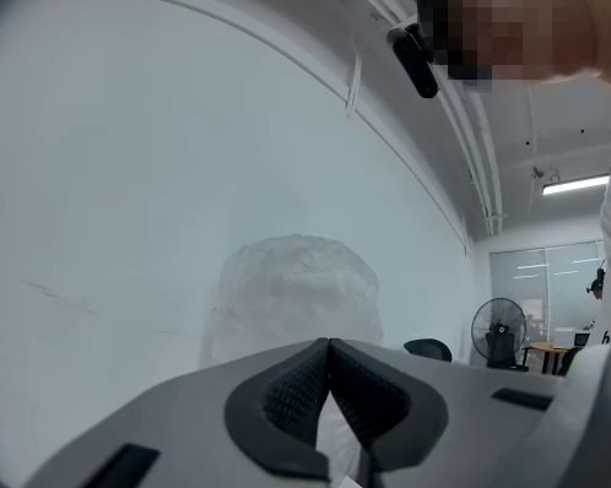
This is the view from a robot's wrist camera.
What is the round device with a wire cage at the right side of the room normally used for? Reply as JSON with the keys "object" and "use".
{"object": "fan", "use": "moving air to cool a room"}

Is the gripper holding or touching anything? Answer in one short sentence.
The gripper's jaws are closed together and don't appear to be holding anything.

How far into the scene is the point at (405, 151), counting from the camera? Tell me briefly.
That's 103.8 centimetres.

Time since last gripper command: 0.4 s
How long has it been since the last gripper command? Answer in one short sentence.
It has been 0.4 s since the last gripper command.

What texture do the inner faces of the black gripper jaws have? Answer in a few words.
A fine, bumpy grid texture

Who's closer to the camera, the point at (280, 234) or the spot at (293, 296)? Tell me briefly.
The spot at (293, 296) sits closer.

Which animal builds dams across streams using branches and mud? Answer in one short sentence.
Beavers build dams across streams using branches and mud.

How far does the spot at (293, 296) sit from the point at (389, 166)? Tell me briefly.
Around 94.2 centimetres.

